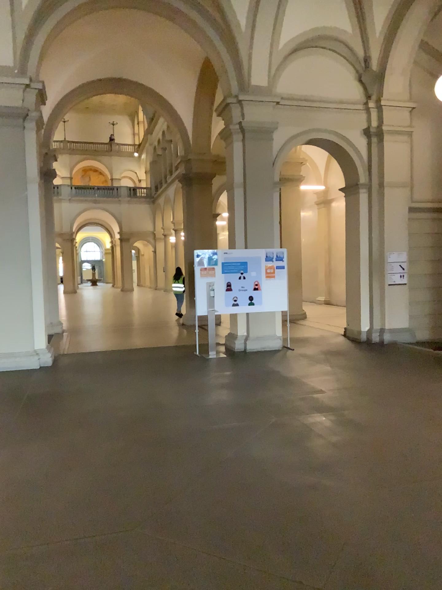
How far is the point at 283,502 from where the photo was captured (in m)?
3.24

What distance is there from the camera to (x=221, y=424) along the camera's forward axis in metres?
4.88

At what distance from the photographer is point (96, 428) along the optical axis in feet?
15.8

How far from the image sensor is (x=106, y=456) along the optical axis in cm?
410

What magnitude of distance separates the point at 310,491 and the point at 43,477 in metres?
1.99

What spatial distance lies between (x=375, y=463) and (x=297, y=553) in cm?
141

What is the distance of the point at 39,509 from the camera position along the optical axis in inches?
127

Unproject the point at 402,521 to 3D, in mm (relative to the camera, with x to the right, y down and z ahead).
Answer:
(1110, 1408, 2969)

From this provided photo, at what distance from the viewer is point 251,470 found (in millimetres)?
3773

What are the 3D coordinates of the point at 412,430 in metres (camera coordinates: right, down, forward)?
(1.77, 1.31, 4.50)

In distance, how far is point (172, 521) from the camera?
9.93 ft

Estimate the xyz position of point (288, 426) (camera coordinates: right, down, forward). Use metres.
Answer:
(0.66, 1.34, 4.75)

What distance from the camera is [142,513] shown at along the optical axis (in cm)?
312

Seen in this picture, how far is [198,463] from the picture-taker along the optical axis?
12.9ft
